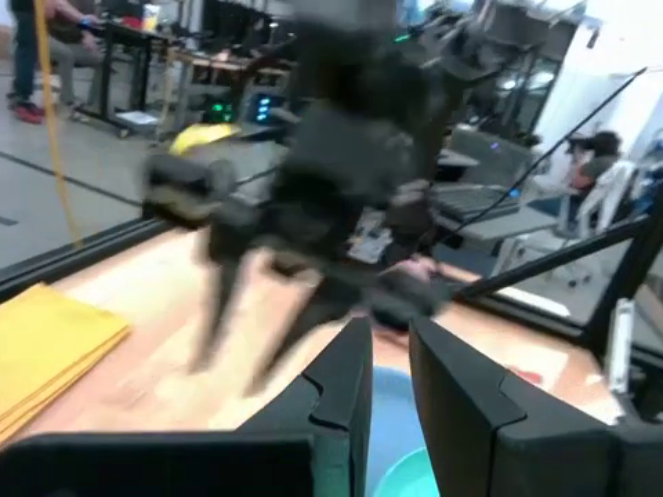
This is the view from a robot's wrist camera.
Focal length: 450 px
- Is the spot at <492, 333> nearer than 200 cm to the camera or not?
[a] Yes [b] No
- [a] Yes
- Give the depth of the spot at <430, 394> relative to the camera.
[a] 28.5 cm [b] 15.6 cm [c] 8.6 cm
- [c] 8.6 cm
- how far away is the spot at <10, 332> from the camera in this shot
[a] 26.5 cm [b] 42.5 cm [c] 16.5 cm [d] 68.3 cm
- [b] 42.5 cm
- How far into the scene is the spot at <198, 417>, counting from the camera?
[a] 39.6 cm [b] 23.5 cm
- [a] 39.6 cm
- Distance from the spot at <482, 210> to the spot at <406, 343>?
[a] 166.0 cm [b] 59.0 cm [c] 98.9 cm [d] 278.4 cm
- [b] 59.0 cm
